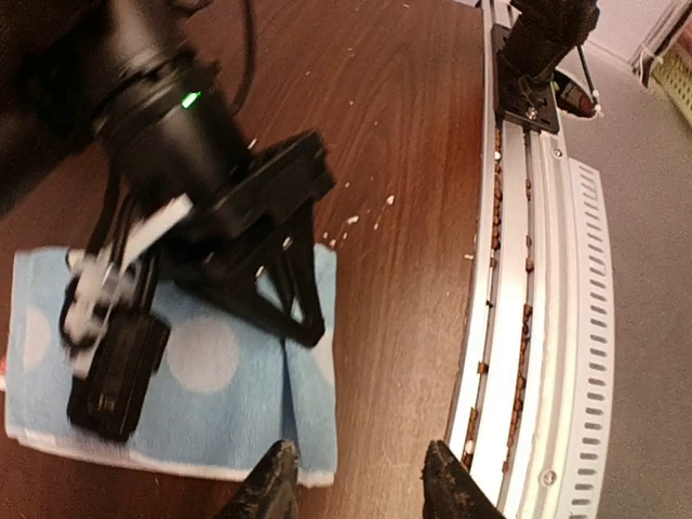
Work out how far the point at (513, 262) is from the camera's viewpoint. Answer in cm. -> Approximately 24.8 cm.
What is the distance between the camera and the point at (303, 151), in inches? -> Looks like 5.4 in.
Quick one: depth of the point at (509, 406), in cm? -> Its depth is about 20.7 cm.
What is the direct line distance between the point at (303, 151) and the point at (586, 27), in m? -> Best guess: 0.300 m.
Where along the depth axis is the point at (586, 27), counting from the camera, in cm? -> The camera is 23.0 cm from the point at (586, 27).
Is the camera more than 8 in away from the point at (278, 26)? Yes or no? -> yes
